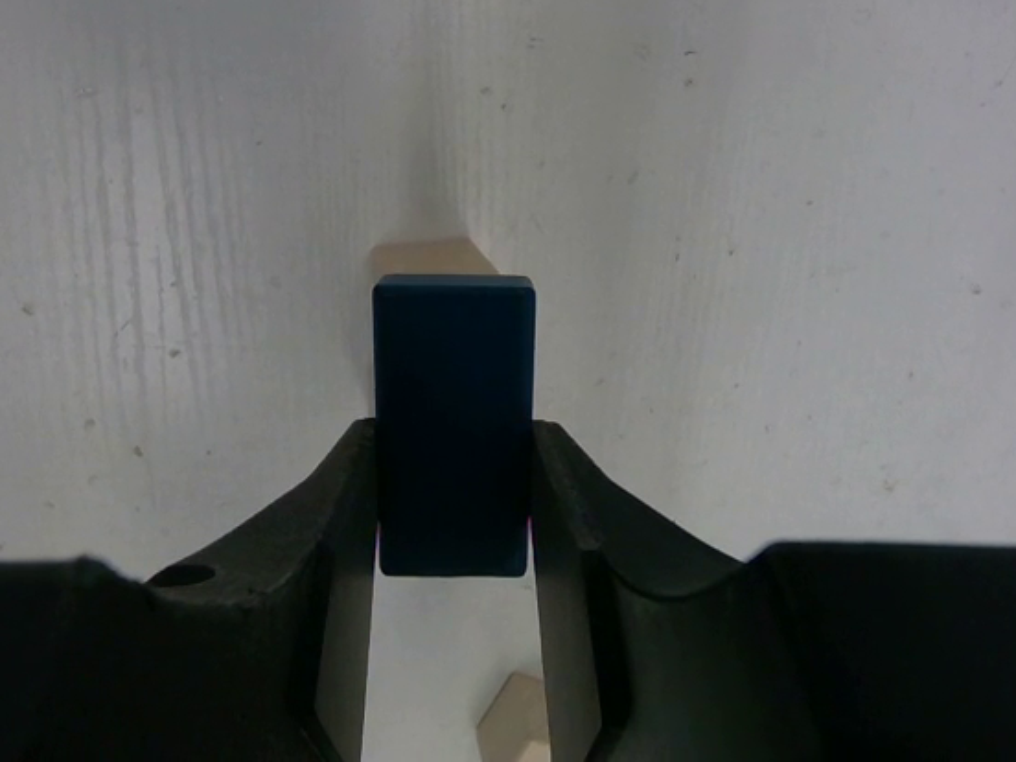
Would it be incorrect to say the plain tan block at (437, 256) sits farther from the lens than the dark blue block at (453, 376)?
no
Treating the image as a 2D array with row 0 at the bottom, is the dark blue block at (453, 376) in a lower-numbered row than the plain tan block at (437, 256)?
yes
